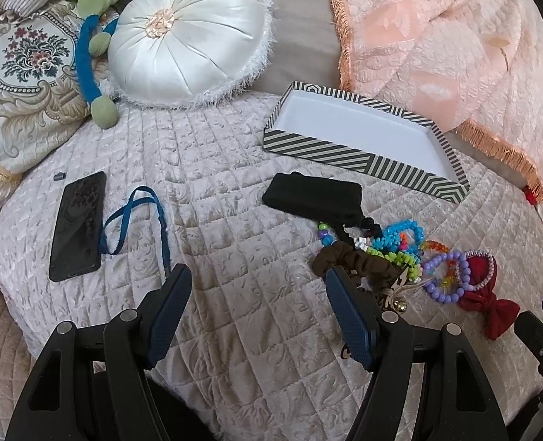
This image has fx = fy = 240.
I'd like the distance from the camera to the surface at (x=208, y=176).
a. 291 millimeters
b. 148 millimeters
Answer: a. 291 millimeters
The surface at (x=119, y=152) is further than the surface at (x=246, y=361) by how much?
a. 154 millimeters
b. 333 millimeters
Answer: a. 154 millimeters
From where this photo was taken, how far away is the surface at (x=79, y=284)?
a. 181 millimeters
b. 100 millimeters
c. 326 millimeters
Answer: a. 181 millimeters
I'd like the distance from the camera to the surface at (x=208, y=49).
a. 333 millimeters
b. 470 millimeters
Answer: a. 333 millimeters
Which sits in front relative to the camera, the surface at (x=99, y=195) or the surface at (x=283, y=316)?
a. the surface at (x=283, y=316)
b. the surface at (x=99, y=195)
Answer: a. the surface at (x=283, y=316)
